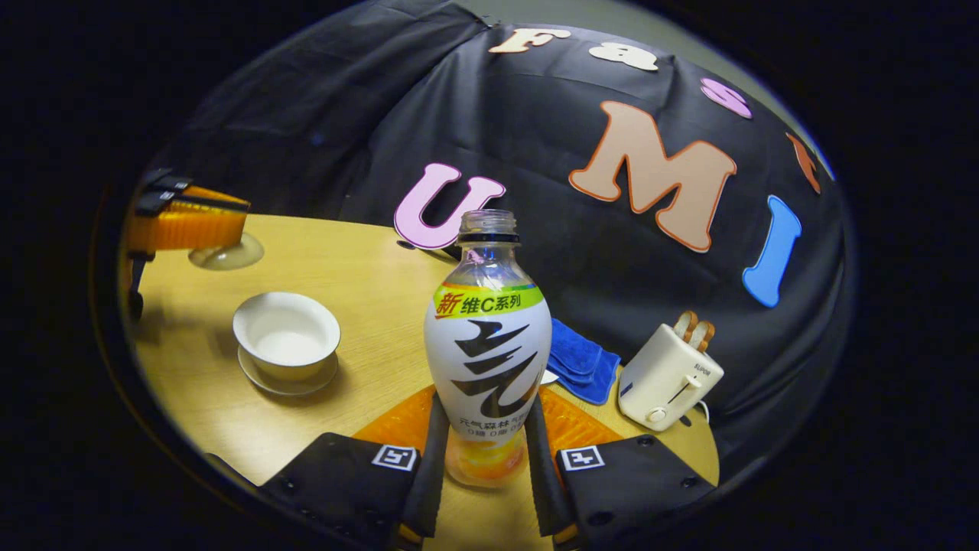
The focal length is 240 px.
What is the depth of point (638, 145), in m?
0.403
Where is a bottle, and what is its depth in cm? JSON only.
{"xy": [487, 318], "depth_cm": 7.8}
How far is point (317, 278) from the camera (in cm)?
33.8
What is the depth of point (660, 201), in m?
0.408
